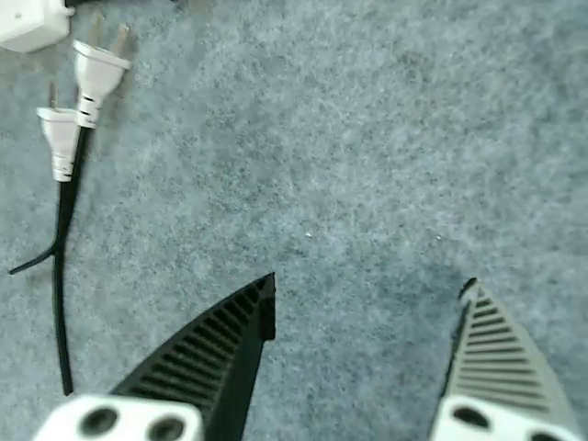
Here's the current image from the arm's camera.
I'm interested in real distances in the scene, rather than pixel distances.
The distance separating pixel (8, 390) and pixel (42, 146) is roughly 17.0 centimetres.
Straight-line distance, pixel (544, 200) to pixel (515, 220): 0.8 centimetres.
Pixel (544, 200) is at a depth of 10.9 centimetres.
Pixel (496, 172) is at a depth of 11.5 centimetres.
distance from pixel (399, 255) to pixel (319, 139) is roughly 4.9 centimetres
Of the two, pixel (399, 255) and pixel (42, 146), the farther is pixel (42, 146).
